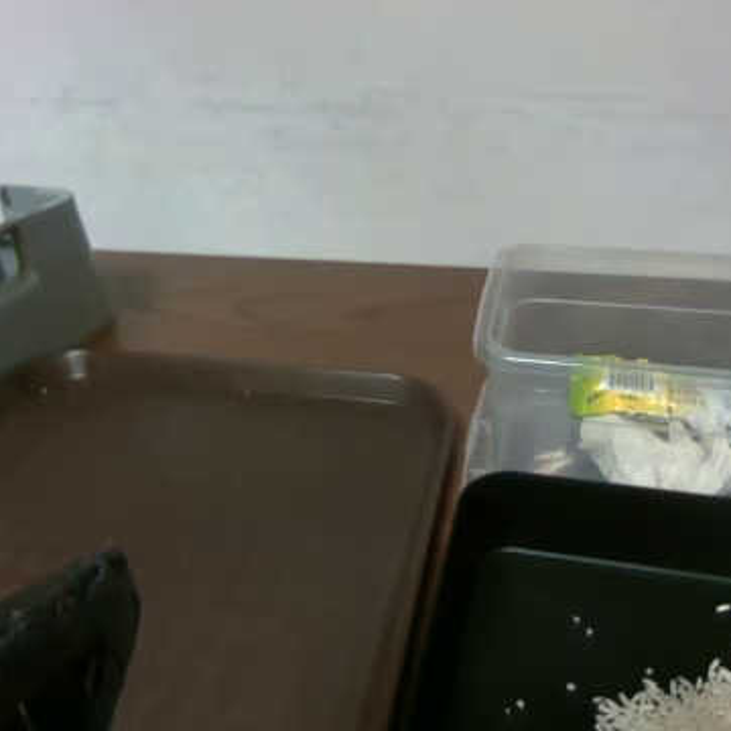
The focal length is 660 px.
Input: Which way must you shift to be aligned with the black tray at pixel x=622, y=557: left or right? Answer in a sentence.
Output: For alignment with the black tray at pixel x=622, y=557, the direction of travel is right.
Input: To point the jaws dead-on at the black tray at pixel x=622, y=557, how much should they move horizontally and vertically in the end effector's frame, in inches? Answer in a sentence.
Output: To line the gripper up with the black tray at pixel x=622, y=557 in its own frame, it should move 3.3 inches to the right and 5.7 inches down.
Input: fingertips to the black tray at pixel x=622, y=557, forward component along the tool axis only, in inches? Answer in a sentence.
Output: Along the gripper's pointing direction, the black tray at pixel x=622, y=557 lies ahead of the fingertips by 6.9 inches.
